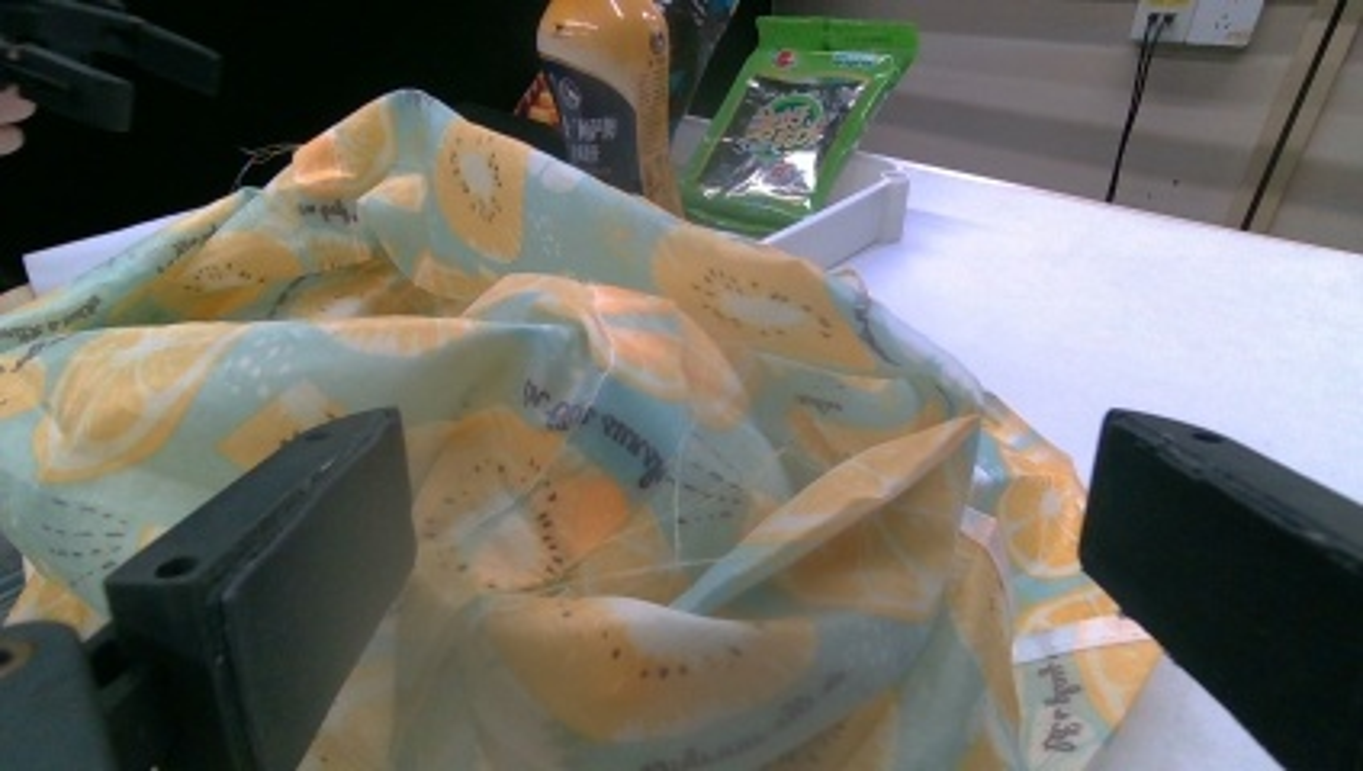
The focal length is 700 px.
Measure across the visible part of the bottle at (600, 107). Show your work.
Real size ≈ 5.1 cm
Edge pixels: (559, 111), (668, 103)
Size in the image = √((668 − 559)² + (111 − 103)²) = 109 px
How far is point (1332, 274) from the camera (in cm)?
33.5
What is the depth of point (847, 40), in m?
0.422
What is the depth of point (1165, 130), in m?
1.283
